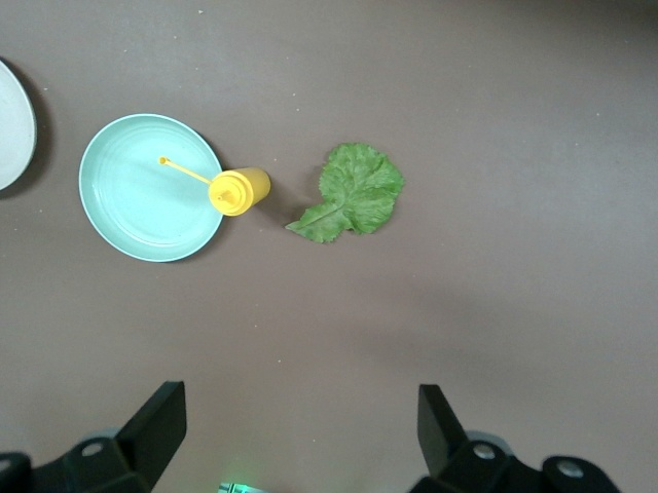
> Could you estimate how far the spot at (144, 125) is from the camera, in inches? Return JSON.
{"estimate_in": 20.7}
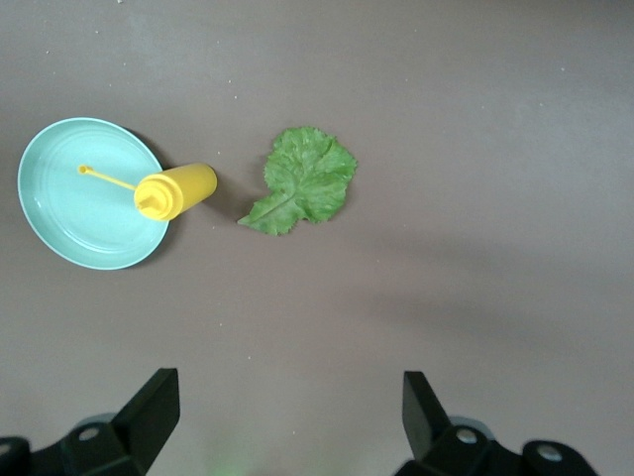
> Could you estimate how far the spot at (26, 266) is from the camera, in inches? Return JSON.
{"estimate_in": 21.6}
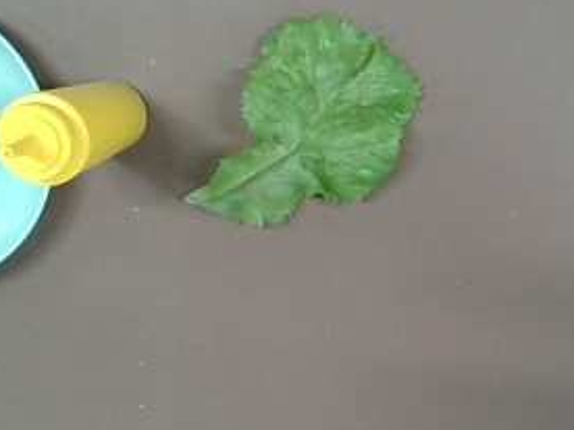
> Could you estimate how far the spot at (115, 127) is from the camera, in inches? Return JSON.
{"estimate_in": 18.9}
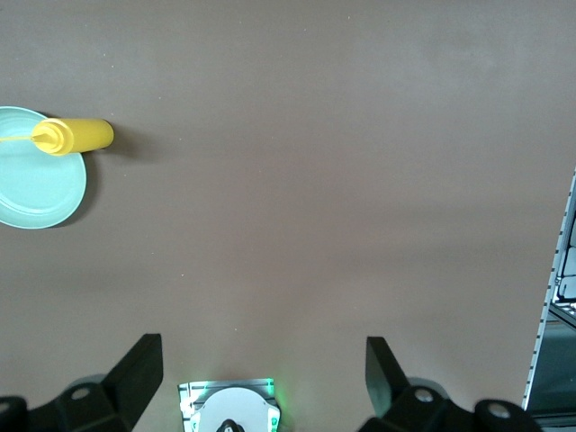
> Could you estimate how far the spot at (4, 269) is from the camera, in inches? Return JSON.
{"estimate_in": 24.7}
